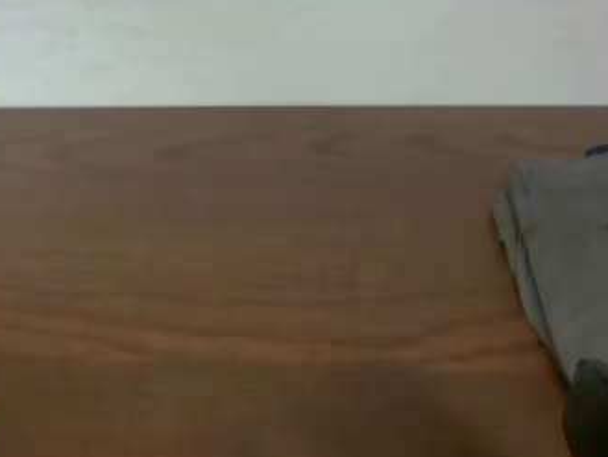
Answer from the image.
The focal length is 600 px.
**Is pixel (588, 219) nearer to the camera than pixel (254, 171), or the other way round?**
pixel (588, 219)

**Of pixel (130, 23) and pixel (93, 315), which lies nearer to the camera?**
pixel (93, 315)

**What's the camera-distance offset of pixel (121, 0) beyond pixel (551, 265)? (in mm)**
approx. 204 mm

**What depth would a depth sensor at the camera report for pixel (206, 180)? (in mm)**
approx. 481 mm

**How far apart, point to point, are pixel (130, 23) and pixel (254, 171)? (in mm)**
approx. 200 mm

